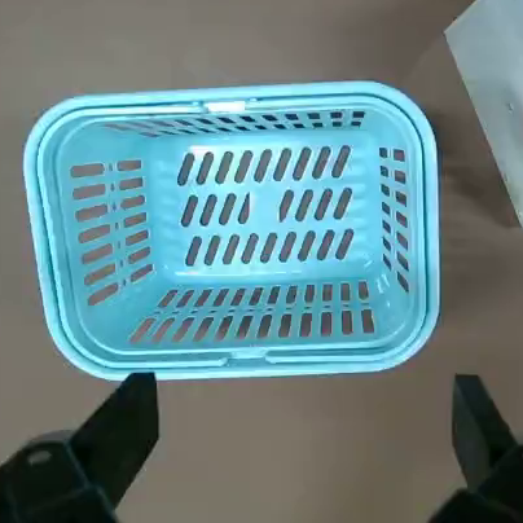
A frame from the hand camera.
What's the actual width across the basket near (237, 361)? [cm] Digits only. 32.3
